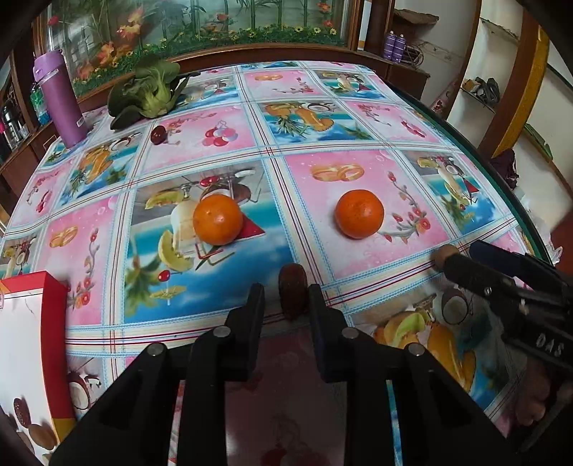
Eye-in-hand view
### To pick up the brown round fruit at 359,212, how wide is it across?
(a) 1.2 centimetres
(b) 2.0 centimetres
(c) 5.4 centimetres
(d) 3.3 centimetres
(d) 3.3 centimetres

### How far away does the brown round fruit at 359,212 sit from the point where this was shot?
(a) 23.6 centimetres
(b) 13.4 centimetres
(b) 13.4 centimetres

